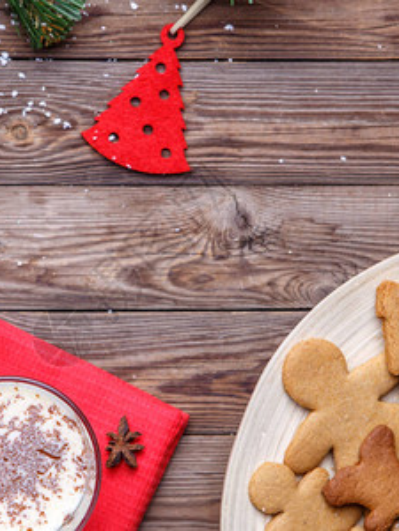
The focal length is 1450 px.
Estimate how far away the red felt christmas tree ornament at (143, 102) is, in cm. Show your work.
Endpoints: (166, 24), (165, 175)
Physical span ≈ 7.7 cm
Span in the image = √((166 - 165)² + (175 - 24)²) = 151 px
Distance = focal length × physical span / span in the image = 1450 × 7.7 / 151 = 73.9 cm
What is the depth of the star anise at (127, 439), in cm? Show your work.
Endpoints: (125, 416), (125, 464)
Physical span ≈ 2.4 cm
Span in the image = 464 - 416 = 48 px
Distance = focal length × physical span / span in the image = 1450 × 2.4 / 48 = 72.5 cm
